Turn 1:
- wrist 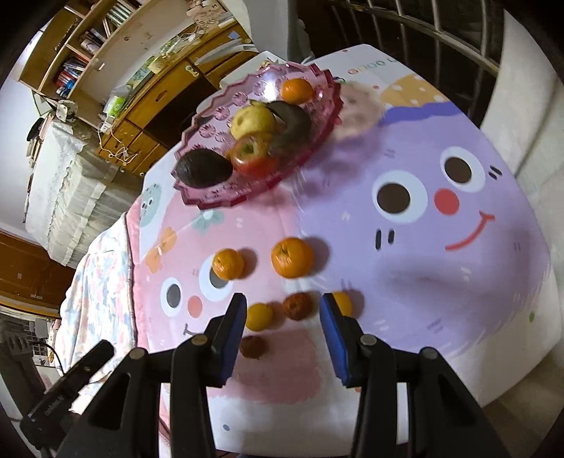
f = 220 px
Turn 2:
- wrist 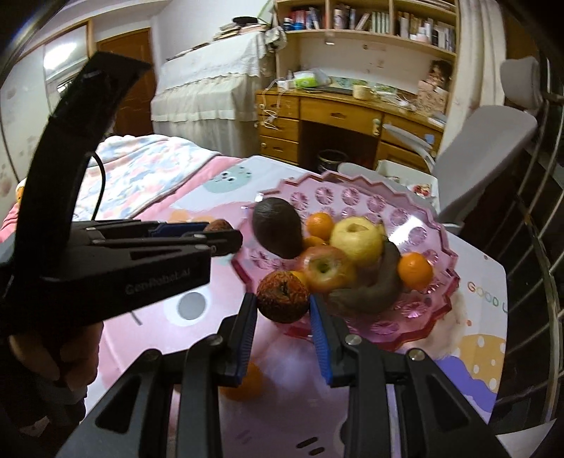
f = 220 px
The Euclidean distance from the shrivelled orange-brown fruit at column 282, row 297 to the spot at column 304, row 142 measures 139 cm.
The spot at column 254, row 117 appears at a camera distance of 138 cm.
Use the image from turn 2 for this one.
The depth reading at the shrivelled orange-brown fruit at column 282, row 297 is 11 cm.
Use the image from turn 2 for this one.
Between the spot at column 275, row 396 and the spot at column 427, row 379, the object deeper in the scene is the spot at column 275, row 396.
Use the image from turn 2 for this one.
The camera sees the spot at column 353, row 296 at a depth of 19 cm.
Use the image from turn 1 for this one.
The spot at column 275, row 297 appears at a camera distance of 25 cm.
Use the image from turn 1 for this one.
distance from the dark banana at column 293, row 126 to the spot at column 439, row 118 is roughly 22 cm
